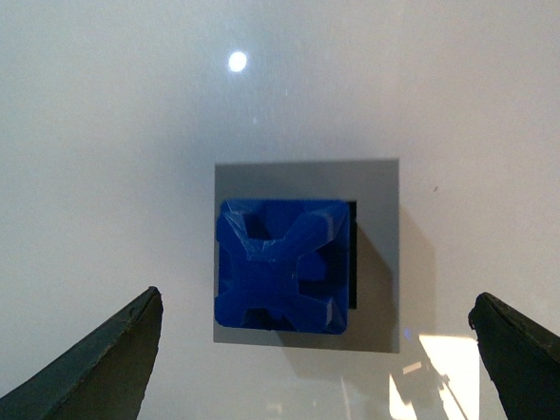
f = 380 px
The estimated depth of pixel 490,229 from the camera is 24.7 cm.
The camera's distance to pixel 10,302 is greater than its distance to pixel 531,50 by 6.6 cm.
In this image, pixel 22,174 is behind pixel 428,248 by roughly 8.5 cm.
